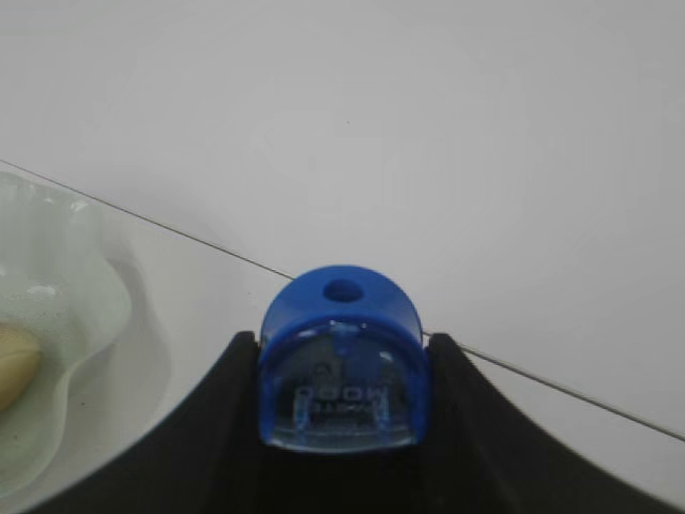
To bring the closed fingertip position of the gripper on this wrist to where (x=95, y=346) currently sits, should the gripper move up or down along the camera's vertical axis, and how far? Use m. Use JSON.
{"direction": "down", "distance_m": 0.032}

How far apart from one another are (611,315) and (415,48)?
0.30 m

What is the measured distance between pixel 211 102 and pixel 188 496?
417mm

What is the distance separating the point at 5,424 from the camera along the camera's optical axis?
0.27 metres

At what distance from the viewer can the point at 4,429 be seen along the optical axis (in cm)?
26.8

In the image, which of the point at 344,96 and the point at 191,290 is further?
the point at 344,96

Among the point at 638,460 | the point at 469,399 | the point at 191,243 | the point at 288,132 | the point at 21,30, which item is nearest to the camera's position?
the point at 469,399

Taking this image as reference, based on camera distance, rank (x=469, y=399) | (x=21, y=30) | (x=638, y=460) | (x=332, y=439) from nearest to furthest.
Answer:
1. (x=469, y=399)
2. (x=332, y=439)
3. (x=638, y=460)
4. (x=21, y=30)

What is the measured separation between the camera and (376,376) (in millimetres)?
103

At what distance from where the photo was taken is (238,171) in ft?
1.29

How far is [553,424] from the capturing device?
274 mm

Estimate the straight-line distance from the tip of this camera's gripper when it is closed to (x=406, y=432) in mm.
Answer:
24

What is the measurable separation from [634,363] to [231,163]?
11.65 inches

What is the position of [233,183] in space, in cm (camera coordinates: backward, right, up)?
(-38.5, -8.1, 3.9)

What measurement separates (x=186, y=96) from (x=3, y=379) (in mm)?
271

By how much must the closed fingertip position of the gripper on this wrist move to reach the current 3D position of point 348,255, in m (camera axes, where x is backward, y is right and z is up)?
(-0.222, 0.004, 0.013)

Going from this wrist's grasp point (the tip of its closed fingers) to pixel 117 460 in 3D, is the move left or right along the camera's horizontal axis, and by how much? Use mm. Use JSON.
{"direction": "left", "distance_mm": 30}

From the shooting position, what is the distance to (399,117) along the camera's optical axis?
16.95 inches

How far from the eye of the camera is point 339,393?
0.10m

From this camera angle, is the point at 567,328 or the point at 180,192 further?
the point at 180,192

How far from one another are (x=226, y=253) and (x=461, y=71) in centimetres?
27.1

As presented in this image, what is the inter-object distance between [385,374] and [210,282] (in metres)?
0.25

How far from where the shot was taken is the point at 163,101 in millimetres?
445

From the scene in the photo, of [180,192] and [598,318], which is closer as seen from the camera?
[598,318]

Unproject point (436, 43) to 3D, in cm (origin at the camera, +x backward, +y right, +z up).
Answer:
(-49.6, 8.6, 18.2)

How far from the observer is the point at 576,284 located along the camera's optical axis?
328mm

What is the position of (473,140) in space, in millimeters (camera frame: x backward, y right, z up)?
(-413, 101, 75)
